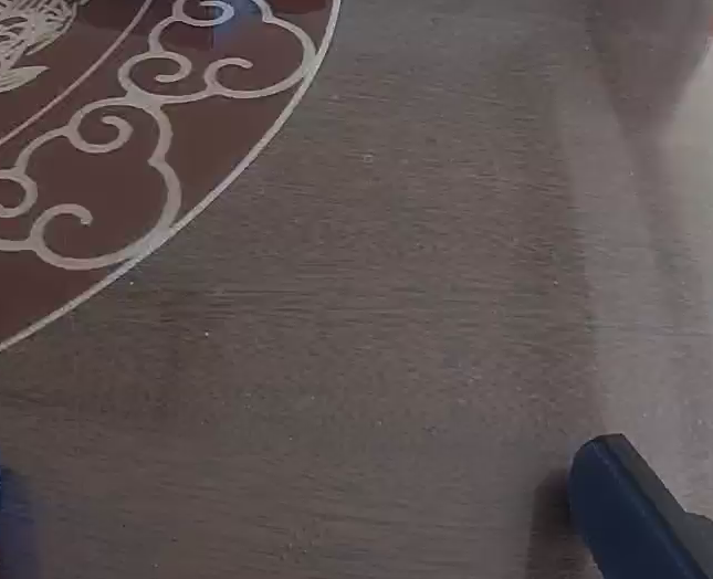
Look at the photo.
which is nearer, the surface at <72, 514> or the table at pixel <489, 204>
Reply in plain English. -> Comparing the surface at <72, 514> and the table at pixel <489, 204>, the smaller distance from the camera belongs to the surface at <72, 514>.
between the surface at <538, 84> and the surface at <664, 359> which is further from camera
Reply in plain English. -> Of the surface at <538, 84> and the surface at <664, 359>, the more remote from the camera is the surface at <538, 84>.
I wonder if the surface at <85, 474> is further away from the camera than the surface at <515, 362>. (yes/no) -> no
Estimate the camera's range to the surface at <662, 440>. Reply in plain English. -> The surface at <662, 440> has a depth from the camera of 124 mm.
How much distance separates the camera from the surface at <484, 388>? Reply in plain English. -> From the lens, the surface at <484, 388> is about 127 mm away.
